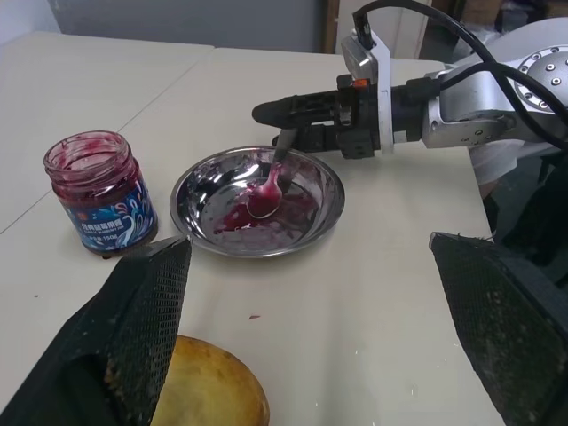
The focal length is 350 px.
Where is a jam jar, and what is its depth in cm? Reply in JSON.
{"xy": [91, 168], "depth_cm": 21.3}
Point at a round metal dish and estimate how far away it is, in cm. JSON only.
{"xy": [206, 191], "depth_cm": 30.1}
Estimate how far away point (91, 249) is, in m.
0.25
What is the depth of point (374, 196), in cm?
31.2
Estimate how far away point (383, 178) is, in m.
0.33
